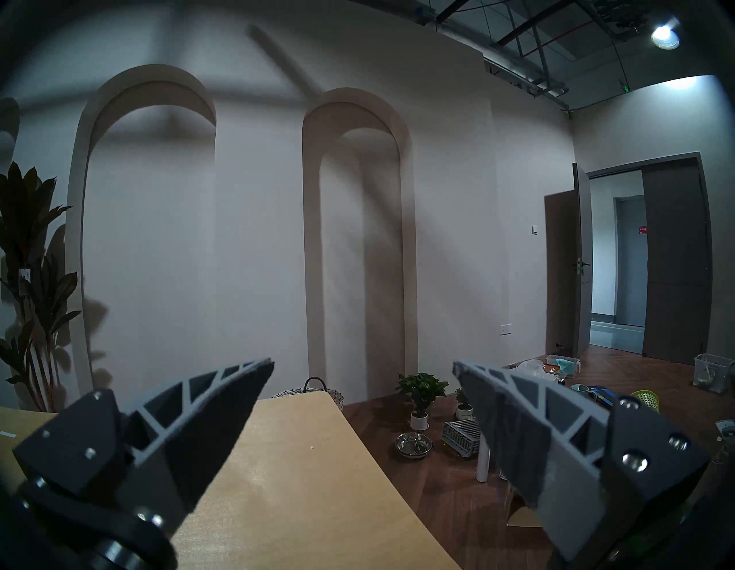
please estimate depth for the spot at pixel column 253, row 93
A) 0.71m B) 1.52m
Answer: B) 1.52m
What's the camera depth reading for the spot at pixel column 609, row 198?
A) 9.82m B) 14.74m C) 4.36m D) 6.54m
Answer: C) 4.36m
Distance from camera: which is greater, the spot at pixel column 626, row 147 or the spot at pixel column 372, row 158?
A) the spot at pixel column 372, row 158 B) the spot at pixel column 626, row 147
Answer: B) the spot at pixel column 626, row 147
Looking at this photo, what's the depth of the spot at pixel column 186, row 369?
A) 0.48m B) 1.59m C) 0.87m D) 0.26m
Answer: B) 1.59m
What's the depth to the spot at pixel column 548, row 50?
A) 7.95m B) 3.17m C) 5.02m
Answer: B) 3.17m
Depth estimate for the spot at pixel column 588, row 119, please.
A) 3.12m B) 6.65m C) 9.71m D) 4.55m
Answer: A) 3.12m
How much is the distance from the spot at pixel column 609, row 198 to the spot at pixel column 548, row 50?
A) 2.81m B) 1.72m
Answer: A) 2.81m
